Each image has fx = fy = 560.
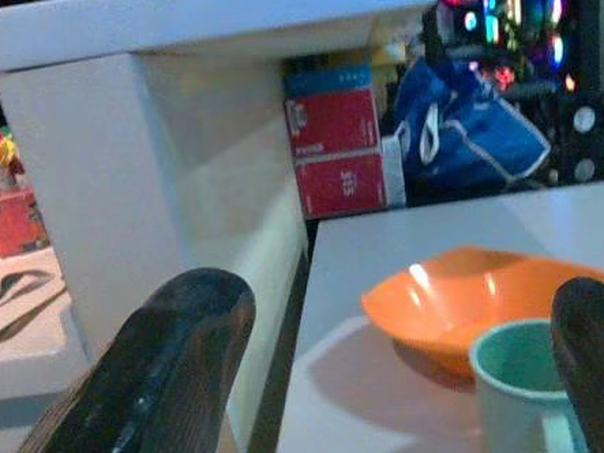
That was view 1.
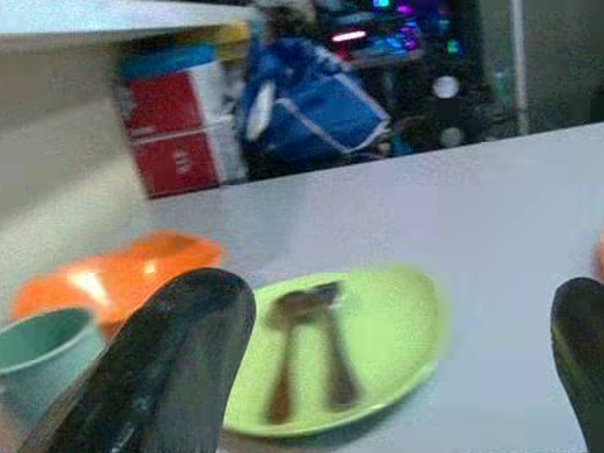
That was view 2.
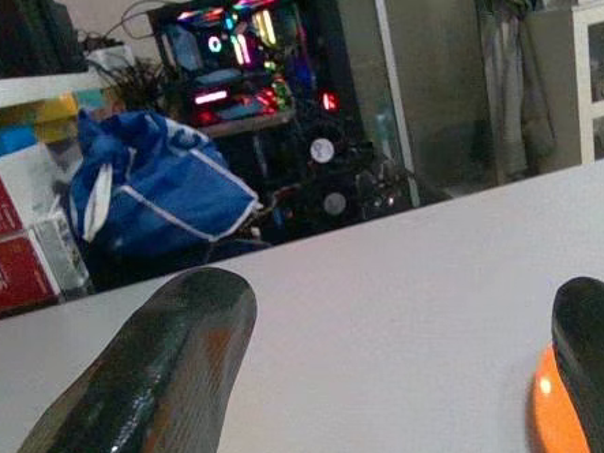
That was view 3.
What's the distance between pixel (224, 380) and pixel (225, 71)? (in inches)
48.5
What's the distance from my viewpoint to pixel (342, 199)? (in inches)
40.9
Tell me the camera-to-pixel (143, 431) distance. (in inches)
2.4
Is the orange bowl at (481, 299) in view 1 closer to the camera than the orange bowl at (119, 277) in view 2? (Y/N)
Y
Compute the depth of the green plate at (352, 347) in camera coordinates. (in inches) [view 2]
16.1
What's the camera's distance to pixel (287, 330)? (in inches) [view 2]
17.8
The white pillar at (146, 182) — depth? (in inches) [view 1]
14.5
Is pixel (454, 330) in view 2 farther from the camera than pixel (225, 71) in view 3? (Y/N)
N
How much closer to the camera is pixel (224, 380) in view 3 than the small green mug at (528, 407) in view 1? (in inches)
7.2
